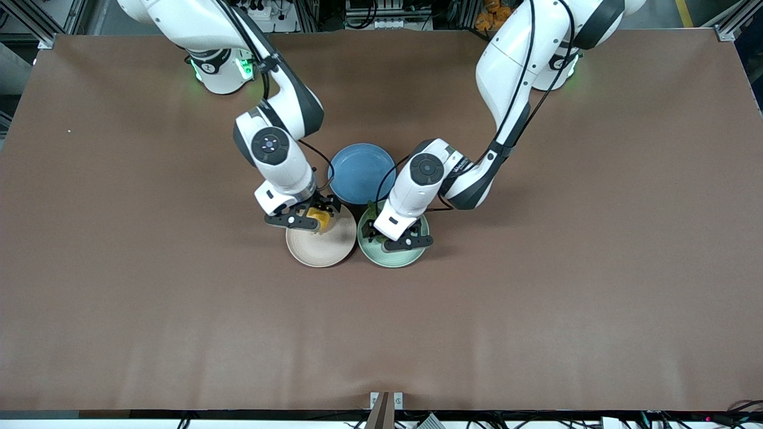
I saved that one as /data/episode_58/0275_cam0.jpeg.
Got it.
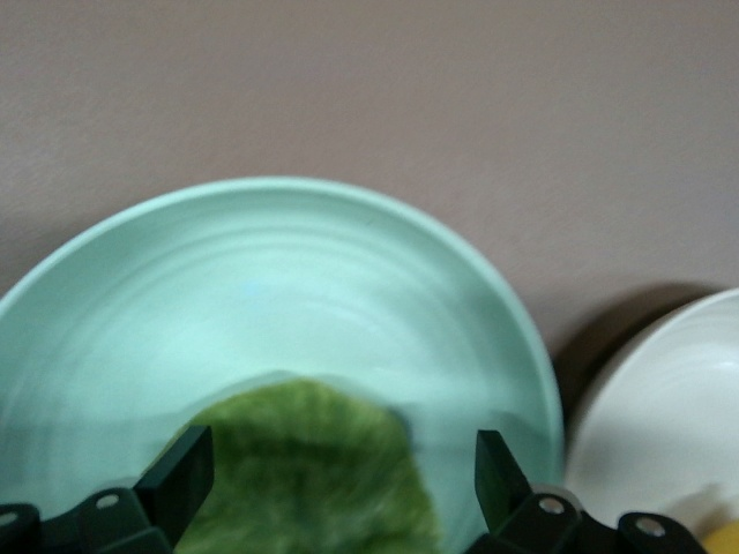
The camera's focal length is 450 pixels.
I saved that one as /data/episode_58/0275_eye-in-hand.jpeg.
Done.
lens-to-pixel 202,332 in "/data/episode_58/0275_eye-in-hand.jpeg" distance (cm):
14.8
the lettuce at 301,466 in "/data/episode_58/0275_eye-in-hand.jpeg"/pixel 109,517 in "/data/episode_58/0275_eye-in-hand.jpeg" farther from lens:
lettuce at 301,466 in "/data/episode_58/0275_eye-in-hand.jpeg"
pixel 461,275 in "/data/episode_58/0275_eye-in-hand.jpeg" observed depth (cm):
17.0
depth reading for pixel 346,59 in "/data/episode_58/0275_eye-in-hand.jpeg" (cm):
16.3
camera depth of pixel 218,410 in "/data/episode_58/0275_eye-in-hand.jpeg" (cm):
15.3
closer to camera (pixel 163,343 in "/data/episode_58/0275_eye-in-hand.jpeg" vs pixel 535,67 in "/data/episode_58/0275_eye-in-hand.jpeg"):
pixel 163,343 in "/data/episode_58/0275_eye-in-hand.jpeg"
